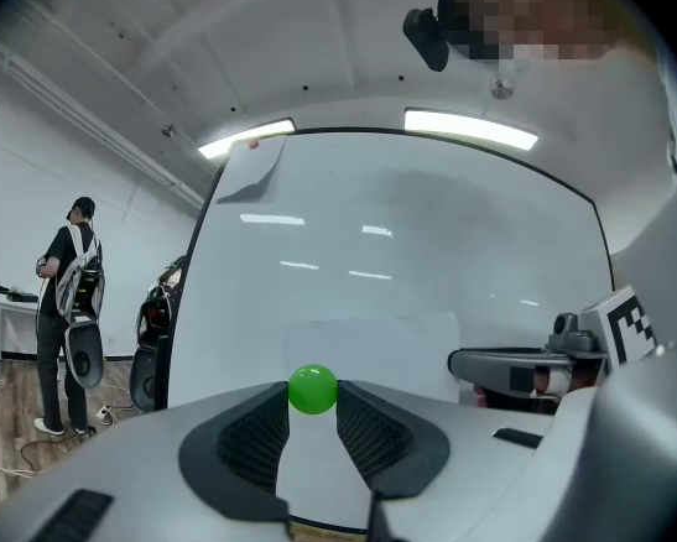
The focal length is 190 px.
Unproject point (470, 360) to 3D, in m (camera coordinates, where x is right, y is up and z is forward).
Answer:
(0.117, -0.074, 0.135)

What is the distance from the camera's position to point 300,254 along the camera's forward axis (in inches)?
12.90

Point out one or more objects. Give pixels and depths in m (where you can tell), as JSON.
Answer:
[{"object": "green ball", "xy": [313, 390]}, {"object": "paper", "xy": [392, 344], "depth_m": 0.167}]

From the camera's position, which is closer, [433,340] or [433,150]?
[433,340]

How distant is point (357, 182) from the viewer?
0.36 metres

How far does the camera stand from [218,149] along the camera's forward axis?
1.62 metres

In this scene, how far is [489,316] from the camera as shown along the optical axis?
0.893 ft

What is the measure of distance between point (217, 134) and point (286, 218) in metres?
2.41

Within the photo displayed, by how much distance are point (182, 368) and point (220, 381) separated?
4.28 inches

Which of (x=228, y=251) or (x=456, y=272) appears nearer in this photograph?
(x=456, y=272)

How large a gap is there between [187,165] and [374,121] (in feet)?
8.28

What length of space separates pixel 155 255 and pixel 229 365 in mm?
3064

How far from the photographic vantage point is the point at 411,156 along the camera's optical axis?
0.37 metres

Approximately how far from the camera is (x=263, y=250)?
0.34 metres

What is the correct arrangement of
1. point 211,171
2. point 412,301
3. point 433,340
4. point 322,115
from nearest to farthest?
point 433,340 → point 412,301 → point 322,115 → point 211,171

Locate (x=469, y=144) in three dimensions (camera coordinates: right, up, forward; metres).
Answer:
(0.323, 0.313, 0.372)

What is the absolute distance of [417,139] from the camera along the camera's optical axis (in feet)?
1.26

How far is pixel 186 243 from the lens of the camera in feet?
8.51
